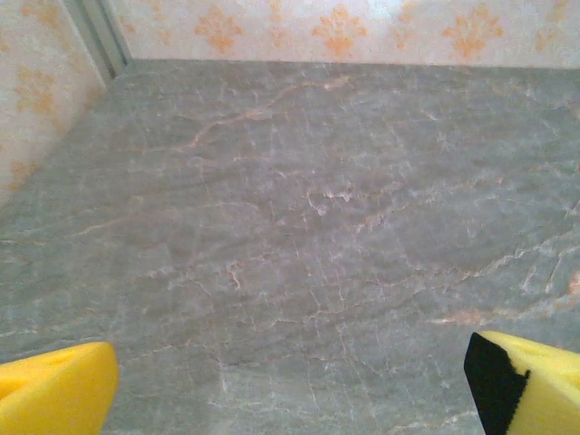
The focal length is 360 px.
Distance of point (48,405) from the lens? 6.9 cm.
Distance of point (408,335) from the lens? 21.6 cm.
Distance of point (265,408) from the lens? 19.7 cm.
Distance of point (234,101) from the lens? 39.1 cm.
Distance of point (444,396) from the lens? 19.4 cm.
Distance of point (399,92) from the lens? 37.9 cm.
